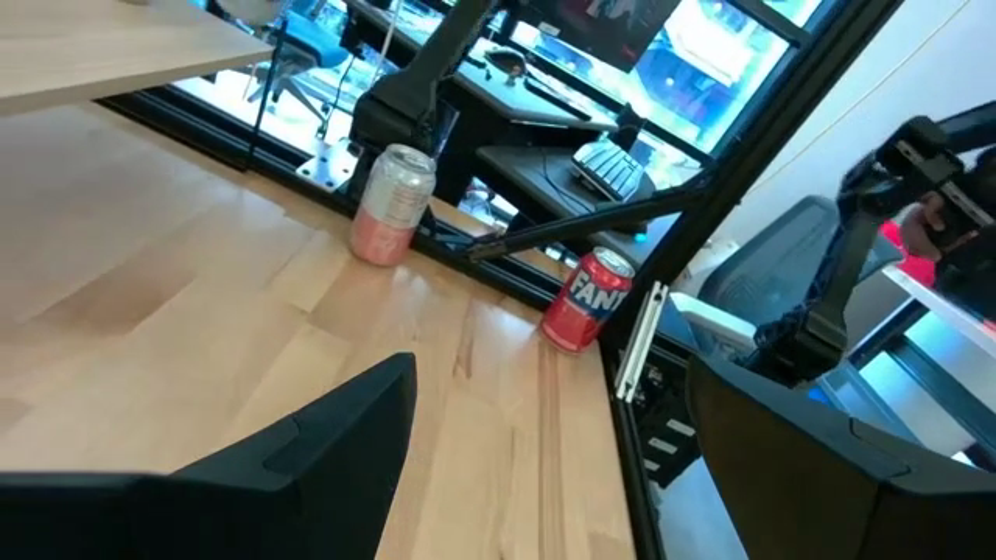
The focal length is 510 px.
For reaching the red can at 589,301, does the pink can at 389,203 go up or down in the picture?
down
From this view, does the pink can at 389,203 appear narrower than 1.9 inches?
no
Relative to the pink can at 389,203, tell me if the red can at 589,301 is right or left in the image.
right
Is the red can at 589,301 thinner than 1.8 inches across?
no
